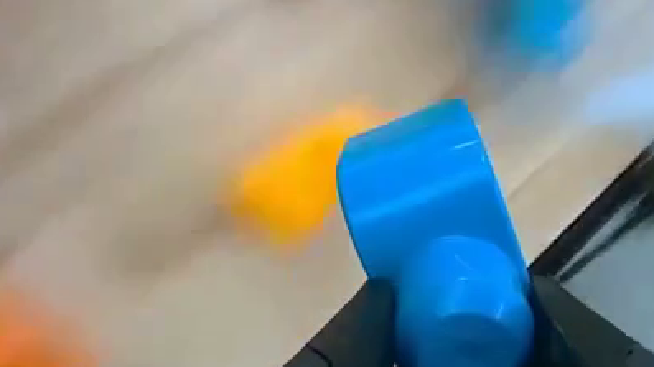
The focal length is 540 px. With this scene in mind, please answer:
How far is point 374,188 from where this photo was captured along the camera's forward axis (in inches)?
4.14

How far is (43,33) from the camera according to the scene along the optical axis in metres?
0.229

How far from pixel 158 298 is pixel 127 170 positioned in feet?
0.195

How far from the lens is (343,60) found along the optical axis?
0.276m

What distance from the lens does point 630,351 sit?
2.66 inches

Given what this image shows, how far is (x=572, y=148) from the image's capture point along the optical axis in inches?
13.51

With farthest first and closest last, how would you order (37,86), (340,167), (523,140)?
(523,140) > (37,86) > (340,167)

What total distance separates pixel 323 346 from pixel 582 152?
0.327m

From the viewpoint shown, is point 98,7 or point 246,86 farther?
point 246,86

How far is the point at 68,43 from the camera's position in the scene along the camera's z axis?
0.763 feet

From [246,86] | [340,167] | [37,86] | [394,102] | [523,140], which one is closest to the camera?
[340,167]

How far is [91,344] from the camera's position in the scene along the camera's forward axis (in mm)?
244

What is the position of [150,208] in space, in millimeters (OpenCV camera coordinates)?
(-76, 11, 249)

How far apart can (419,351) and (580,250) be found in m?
0.314

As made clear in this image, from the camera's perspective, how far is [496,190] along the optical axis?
98mm

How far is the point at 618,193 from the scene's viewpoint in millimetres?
364

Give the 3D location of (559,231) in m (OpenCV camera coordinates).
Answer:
(0.158, 0.032, 0.345)

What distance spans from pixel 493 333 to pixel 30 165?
208mm

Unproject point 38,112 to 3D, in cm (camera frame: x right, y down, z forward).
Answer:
(-11.2, -2.7, 23.1)

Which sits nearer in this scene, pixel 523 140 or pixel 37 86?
pixel 37 86

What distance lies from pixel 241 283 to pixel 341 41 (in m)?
0.130

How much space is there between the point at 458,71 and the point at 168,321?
201 millimetres

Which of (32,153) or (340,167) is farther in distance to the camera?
(32,153)
